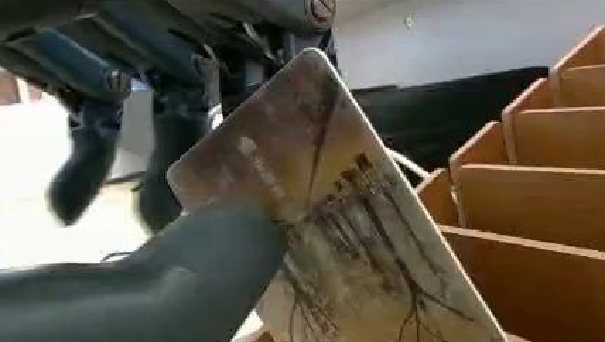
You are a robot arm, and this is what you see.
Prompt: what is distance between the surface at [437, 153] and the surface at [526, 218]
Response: Approx. 17.9 inches.

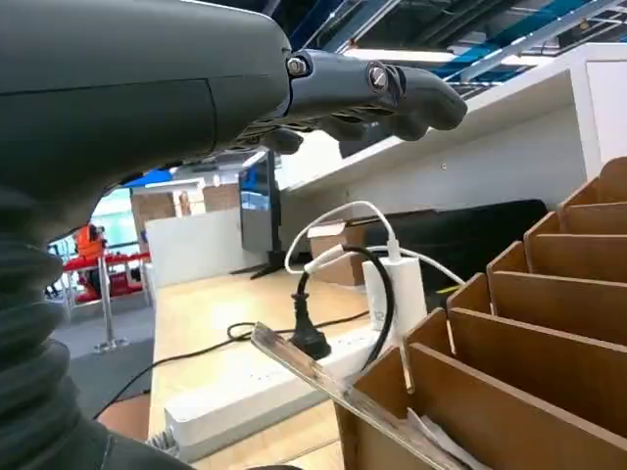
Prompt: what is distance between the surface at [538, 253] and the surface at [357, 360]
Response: Approx. 7.8 inches.

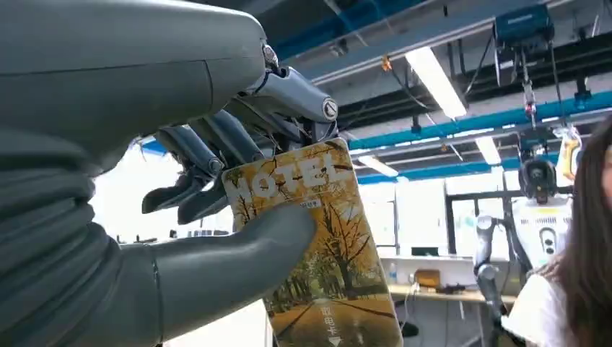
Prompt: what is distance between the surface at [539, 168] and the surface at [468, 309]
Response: Approx. 43.7 inches.

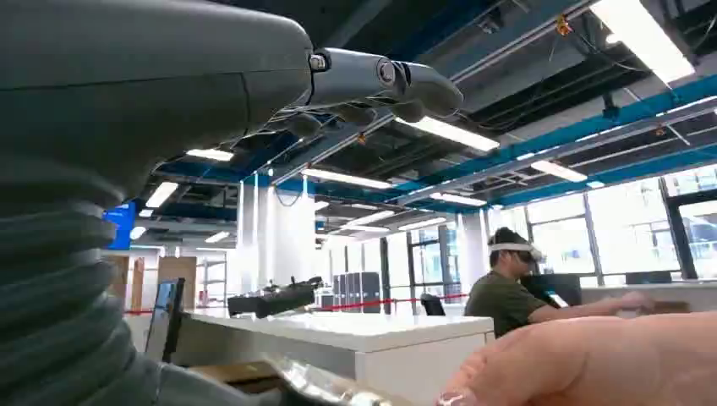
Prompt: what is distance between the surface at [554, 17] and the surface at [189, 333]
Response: Approx. 97.5 inches.

